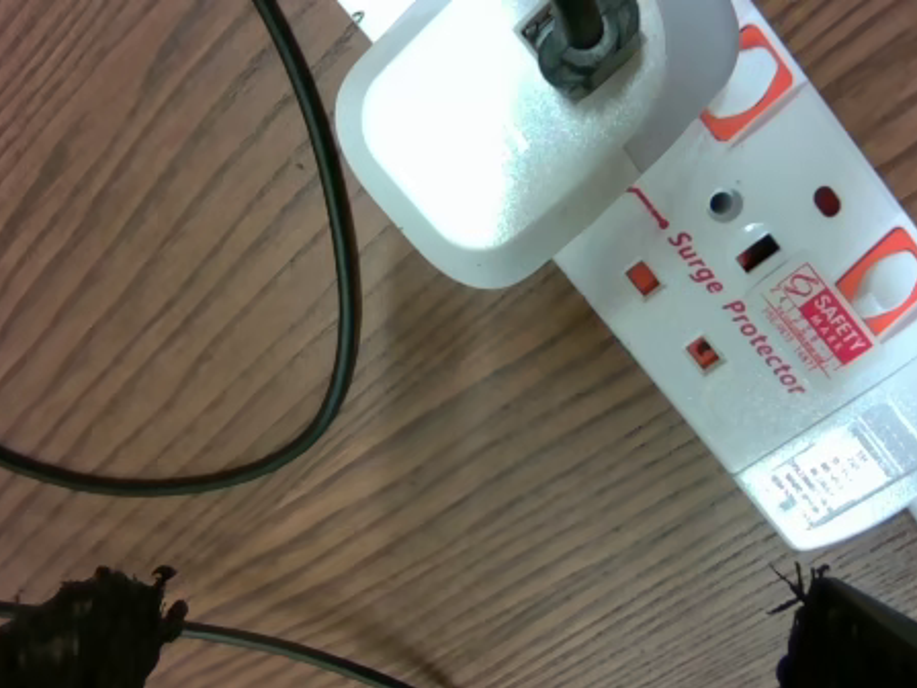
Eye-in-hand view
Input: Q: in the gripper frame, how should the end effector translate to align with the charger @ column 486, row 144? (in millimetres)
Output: right: 1 / up: 59
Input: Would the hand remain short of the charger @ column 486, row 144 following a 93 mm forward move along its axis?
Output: no
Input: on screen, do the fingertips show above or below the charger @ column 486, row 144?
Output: below
